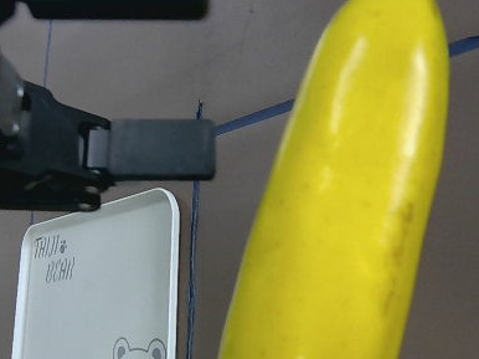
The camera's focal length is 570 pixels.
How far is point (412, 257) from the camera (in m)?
0.120
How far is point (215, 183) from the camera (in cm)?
55.7
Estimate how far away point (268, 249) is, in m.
0.123
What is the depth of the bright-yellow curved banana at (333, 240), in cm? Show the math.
Physical span: about 3.6 cm
Opposite edges: (255, 222), (418, 260)
Apparent span = sqrt((418 - 255)^2 + (260 - 222)^2) = 167 px
Depth = focal length * physical span / apparent span = 570 * 3.6 / 167 = 12.3 cm
